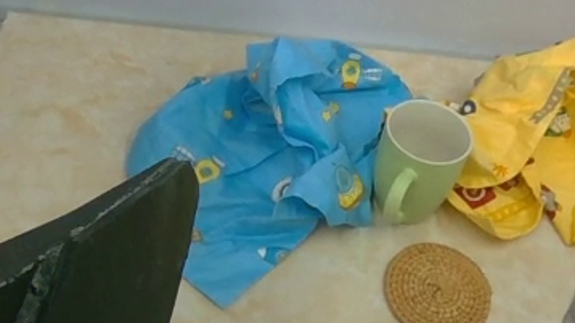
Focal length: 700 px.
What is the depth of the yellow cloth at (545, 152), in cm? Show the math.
Actual span ≈ 19.1 cm
Endpoints: (537, 221), (559, 44)
Span in the image = sqrt((559 - 537)^2 + (221 - 44)^2) = 178 px
Depth = focal length * actual span / span in the image = 700 * 19.1 / 178 = 75.1 cm
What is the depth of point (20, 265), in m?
0.087
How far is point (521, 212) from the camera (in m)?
0.706
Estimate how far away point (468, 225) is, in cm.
69.0
